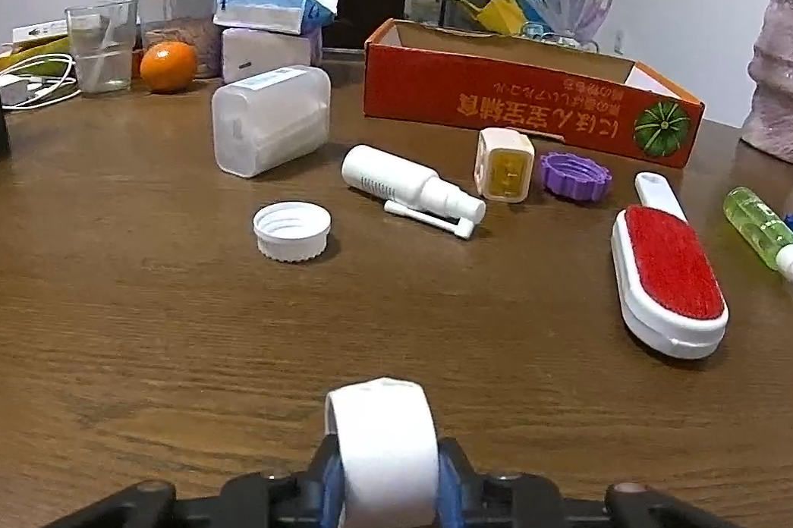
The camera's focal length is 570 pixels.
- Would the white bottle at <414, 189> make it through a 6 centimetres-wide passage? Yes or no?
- yes
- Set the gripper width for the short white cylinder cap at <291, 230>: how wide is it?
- ~3.8 centimetres
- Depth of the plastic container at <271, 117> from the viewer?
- ~35.8 centimetres
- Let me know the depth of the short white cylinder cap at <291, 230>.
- ~28.9 centimetres
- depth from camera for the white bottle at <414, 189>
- ~33.2 centimetres
